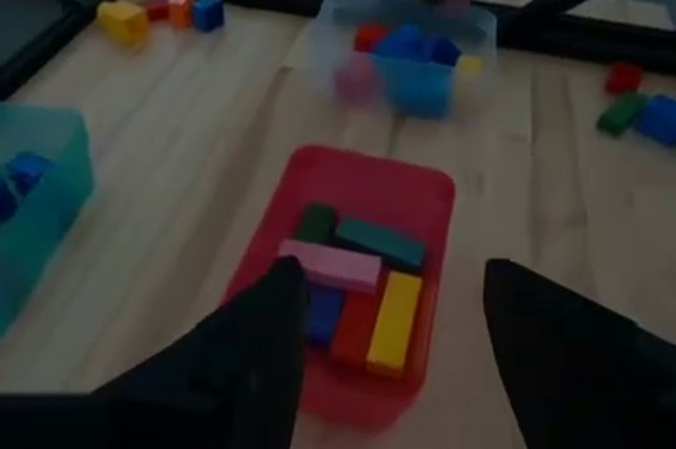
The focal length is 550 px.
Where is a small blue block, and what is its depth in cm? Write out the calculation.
Location: (327, 297)
Endpoints: (326, 287), (326, 345)
Size in the image = 345 - 287 = 58 px
Real size ≈ 4.0 cm
Distance = focal length × real size / size in the image = 550 × 4.0 / 58 = 37.9 cm
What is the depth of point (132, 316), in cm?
39.0
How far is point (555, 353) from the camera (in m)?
0.078
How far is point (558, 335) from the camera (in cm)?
7.7
